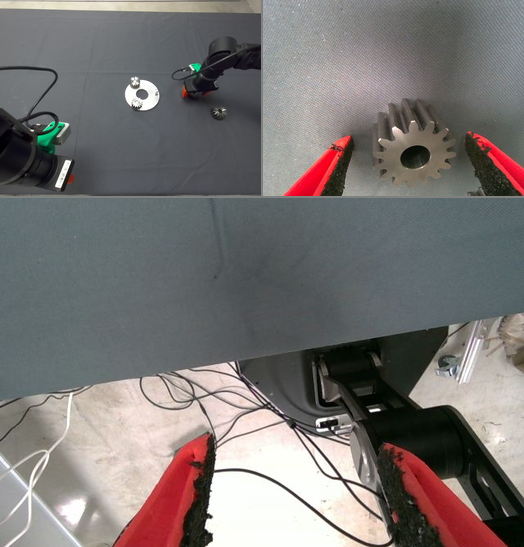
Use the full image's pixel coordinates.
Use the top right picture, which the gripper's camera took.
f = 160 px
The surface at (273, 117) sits 8.8 cm from the camera.
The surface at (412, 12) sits 7.3 cm from the camera.
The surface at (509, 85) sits 9.1 cm from the camera.
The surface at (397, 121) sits 7.6 cm from the camera.
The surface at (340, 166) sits 7.8 cm from the camera.
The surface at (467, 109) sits 9.6 cm from the camera.
